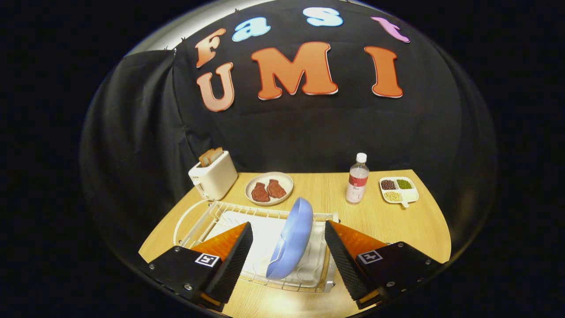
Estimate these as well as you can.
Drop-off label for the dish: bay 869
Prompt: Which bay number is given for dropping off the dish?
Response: Bay 869

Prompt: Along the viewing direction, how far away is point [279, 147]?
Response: 71.2 cm, roughly.

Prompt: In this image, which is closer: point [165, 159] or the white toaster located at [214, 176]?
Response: The white toaster located at [214, 176] is nearer the lens.

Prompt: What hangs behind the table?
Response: A black cloth backdrop with colorful letters

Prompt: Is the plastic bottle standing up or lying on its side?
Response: The bottle is standing upright.

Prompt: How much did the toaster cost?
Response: The photo can't show its price.

